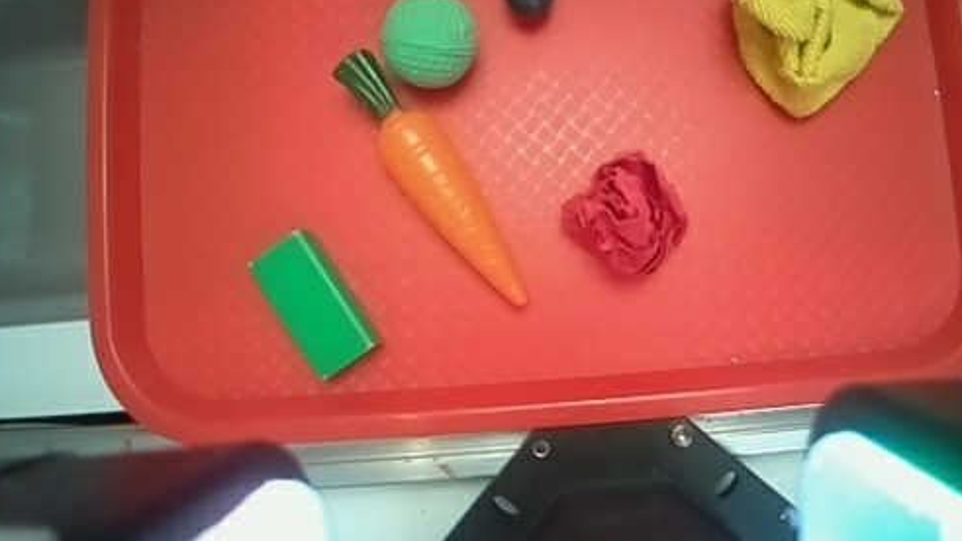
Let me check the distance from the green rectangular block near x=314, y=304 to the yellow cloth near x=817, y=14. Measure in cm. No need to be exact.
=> 24 centimetres
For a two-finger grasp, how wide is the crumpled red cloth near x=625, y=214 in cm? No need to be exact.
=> 4 centimetres
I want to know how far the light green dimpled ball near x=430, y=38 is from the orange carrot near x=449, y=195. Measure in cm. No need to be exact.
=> 6 centimetres
